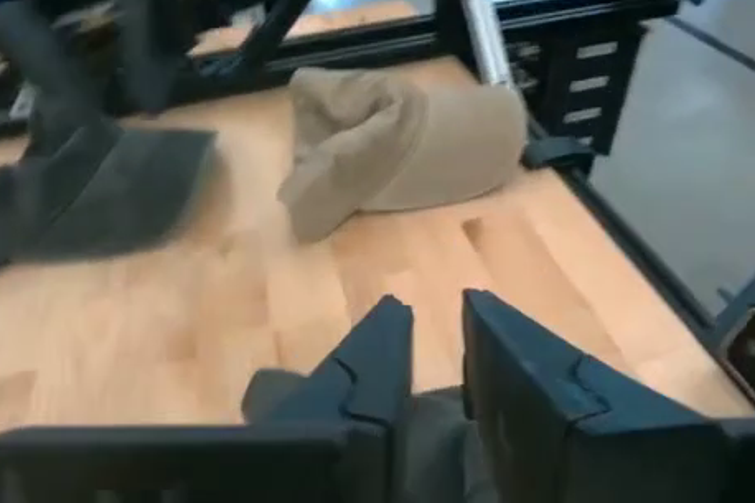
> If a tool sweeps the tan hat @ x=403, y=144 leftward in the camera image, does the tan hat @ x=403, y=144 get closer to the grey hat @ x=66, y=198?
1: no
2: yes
2: yes
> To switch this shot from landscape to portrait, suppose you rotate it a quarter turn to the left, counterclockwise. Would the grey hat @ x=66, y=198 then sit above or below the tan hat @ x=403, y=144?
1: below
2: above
1: below
